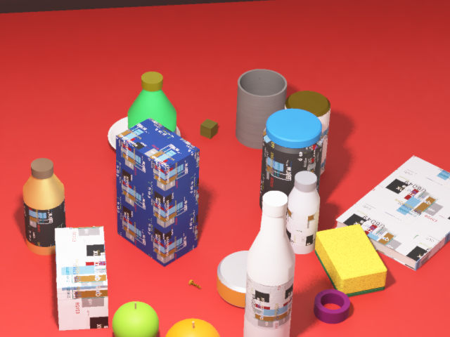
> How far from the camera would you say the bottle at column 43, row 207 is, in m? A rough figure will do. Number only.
2.0
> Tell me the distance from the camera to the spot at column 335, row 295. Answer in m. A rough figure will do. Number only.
2.0
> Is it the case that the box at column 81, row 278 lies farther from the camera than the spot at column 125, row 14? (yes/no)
no
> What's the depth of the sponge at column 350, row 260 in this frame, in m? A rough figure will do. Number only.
2.0
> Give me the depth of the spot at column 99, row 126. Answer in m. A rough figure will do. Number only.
2.3
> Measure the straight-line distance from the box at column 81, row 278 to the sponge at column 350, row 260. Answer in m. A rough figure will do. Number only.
0.4
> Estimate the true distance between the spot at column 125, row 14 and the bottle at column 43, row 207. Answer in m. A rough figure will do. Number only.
0.6
